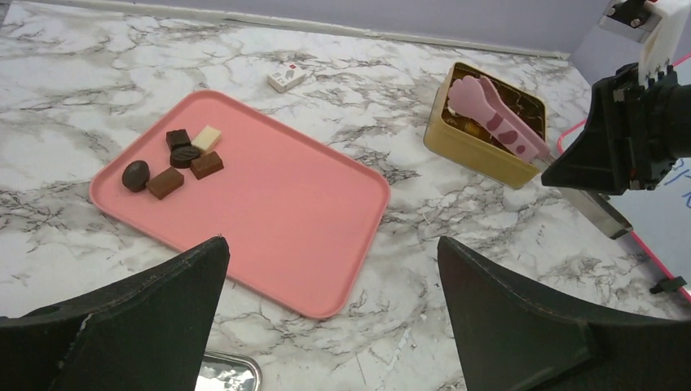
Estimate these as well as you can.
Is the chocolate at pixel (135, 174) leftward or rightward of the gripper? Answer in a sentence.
The chocolate at pixel (135, 174) is positioned to the gripper's left.
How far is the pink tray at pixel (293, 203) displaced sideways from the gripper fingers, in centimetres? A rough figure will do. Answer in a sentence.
The lateral offset of the pink tray at pixel (293, 203) from the gripper fingertips is 6 cm left.
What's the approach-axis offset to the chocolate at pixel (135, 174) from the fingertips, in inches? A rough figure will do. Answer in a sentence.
Ignoring sideways offset, the chocolate at pixel (135, 174) is ahead of the fingertips along the approach axis by 7 in.
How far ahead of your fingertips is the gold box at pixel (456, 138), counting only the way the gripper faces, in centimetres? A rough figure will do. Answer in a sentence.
Along the gripper's pointing direction, the gold box at pixel (456, 138) lies ahead of the fingertips by 33 cm.
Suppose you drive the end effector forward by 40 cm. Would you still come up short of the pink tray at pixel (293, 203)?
No.
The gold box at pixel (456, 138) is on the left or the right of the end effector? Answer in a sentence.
In the photo, the gold box at pixel (456, 138) is found to the right of the gripper.
